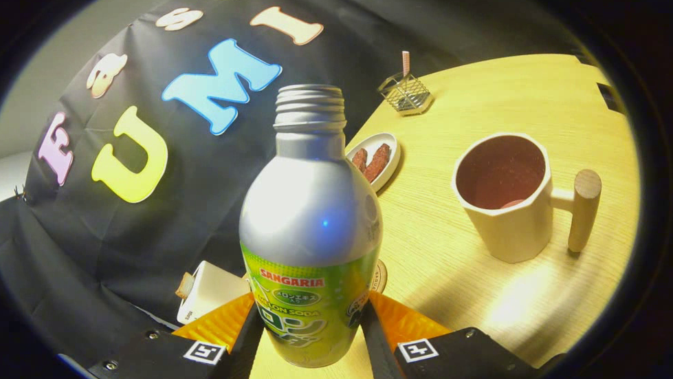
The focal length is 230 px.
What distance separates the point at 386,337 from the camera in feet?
0.259

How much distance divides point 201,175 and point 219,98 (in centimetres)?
28.0

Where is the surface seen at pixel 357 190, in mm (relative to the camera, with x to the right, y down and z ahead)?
(8, 1, 84)

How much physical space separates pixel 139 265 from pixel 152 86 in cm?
70.4

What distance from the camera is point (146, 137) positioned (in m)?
0.492

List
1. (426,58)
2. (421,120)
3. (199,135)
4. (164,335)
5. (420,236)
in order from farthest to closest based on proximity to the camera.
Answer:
(426,58), (199,135), (421,120), (420,236), (164,335)

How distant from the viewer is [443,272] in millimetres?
217

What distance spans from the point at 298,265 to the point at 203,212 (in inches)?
25.11

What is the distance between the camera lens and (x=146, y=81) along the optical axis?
0.462 metres

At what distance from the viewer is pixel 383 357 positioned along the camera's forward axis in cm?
6.5

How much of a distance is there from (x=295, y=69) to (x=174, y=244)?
2.503 ft

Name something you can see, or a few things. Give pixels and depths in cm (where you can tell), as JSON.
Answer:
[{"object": "coaster", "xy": [379, 276]}, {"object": "table", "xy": [484, 291], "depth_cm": 16.3}, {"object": "bottle", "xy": [310, 236], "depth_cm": 7.3}, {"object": "small white carton", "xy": [207, 291], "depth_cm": 32.6}]

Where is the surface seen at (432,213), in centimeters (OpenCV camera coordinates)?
(13.3, 3.6, 28.8)

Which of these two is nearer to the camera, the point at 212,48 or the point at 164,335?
the point at 164,335

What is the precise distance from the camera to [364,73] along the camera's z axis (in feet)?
2.417

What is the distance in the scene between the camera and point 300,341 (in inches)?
3.76

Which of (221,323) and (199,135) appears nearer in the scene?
(221,323)

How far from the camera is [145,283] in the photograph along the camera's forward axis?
50.9 centimetres
